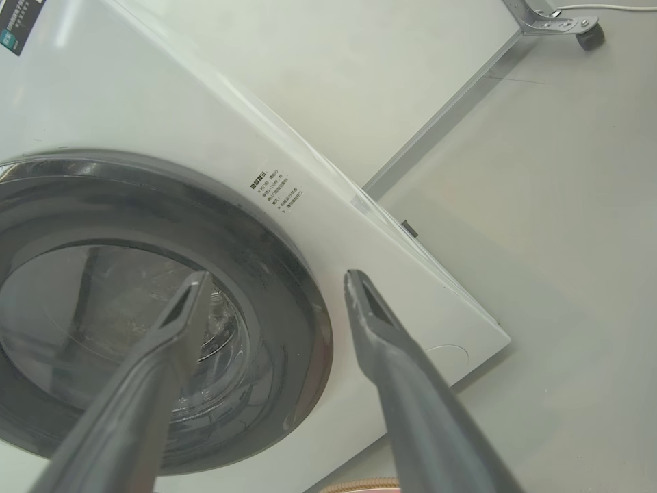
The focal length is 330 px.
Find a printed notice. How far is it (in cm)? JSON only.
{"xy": [272, 185], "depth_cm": 34.7}
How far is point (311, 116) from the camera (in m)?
0.894
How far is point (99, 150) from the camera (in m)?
0.306
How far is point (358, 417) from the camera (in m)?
0.560
